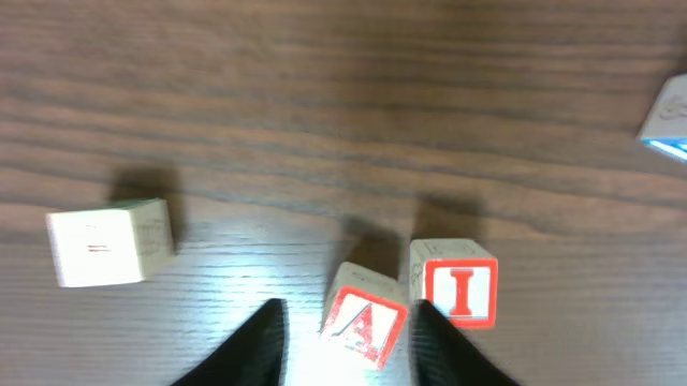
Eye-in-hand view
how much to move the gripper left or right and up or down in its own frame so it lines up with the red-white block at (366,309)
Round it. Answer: 1cm right, then 3cm down
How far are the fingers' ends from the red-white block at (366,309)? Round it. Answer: 5cm
